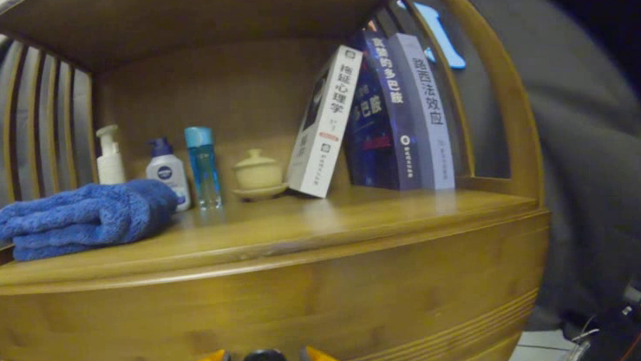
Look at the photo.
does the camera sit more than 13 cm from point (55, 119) Yes
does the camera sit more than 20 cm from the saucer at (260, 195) Yes
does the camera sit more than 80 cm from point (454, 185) No
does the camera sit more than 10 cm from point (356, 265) Yes
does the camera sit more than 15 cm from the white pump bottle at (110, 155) Yes
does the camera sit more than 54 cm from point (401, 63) No
